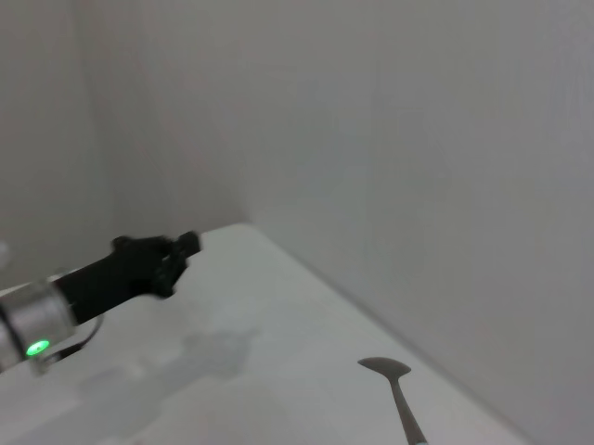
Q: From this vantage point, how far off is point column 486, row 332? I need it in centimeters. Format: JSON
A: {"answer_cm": 53.0}
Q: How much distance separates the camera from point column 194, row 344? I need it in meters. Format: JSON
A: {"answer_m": 0.645}
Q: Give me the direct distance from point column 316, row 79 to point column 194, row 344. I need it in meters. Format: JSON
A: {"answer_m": 0.336}
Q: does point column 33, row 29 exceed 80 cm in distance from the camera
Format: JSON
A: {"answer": true}
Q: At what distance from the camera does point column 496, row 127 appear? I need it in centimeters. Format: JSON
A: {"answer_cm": 46.4}
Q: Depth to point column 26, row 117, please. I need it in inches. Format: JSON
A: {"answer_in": 49.4}
